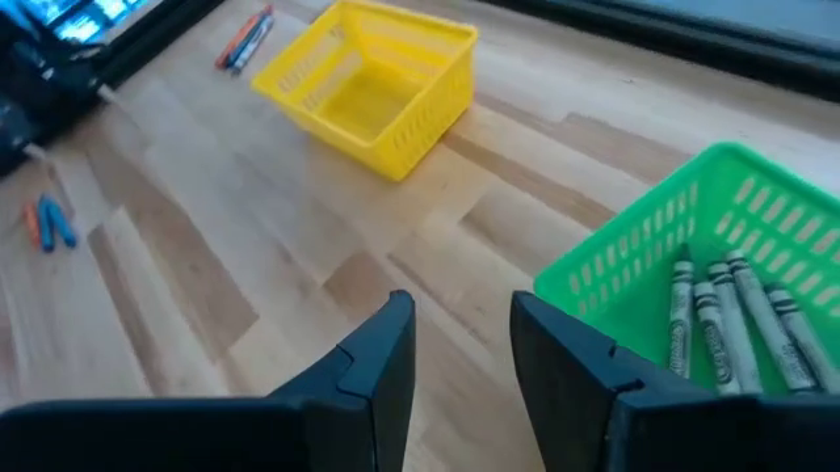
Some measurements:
How far to the side of the end effector does the yellow bin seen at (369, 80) lie?
6.4 cm left.
How far apart are the jaw tips and the grey crayon seen at (789, 312)?
Around 16.9 cm.
Seen from my wrist camera, is the yellow bin above or below my line, and how far?
5.2 cm up.
Looking down the gripper's axis, how far ahead of the tips is the yellow bin?
Around 30.8 cm.
